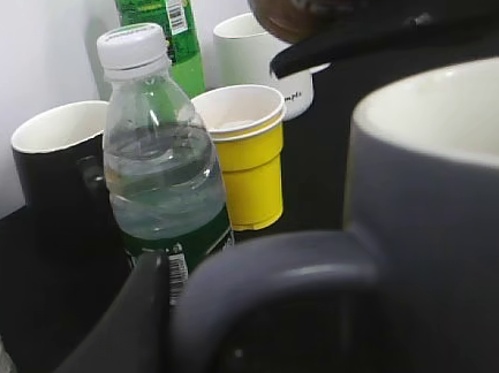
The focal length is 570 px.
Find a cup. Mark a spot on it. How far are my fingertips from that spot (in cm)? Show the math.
Where the fingertips would meet: at (182, 312), depth ~ 12.0 cm
Cup: at (240, 104), depth ~ 41.4 cm
Ahead = object depth - fingertip depth = 41.4 - 12.0 = 29.4 cm
Right of the fingertips ~ 4.9 cm
Down from the fingertips ~ -6.6 cm
Distance = sqrt(ahead**2 + right**2 + down**2) = sqrt(29.4**2 + 4.9**2 + (-6.6)**2) = 30.5 cm
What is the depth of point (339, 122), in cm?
49.0
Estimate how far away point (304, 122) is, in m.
0.505
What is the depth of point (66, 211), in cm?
37.4
